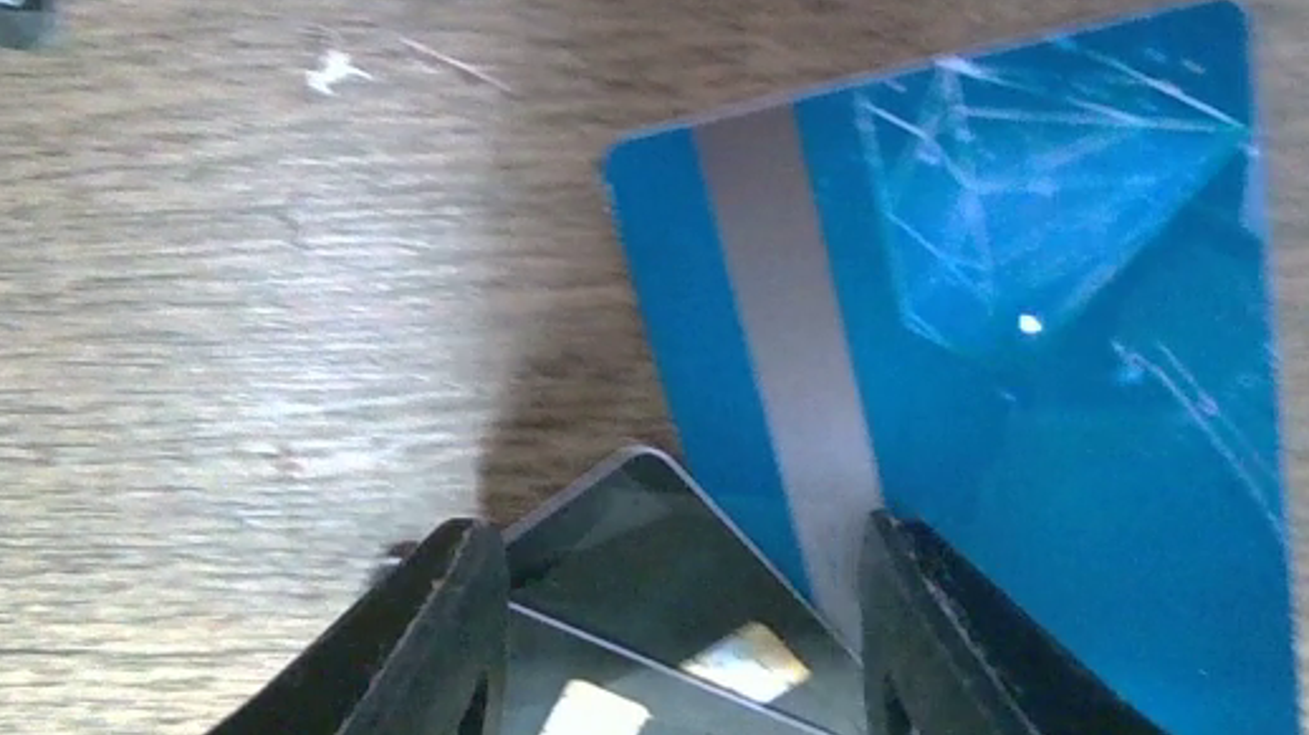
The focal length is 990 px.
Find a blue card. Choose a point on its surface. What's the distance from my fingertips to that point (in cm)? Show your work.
Where the fingertips would meet: at (683, 580), depth ≈ 9.5 cm
Blue card: at (956, 289), depth ≈ 8.7 cm
Ahead = object depth - fingertip depth = 8.7 - 9.5 = -0.8 cm
Right of the fingertips ≈ 2.4 cm
Down from the fingertips ≈ -2.9 cm
Distance = sqrt(ahead^2 + right^2 + down^2) = sqrt((-0.8)^2 + 2.4^2 + (-2.9)^2) = 3.8 cm
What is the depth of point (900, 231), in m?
0.085
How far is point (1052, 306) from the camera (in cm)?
8.7
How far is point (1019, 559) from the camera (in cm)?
9.5
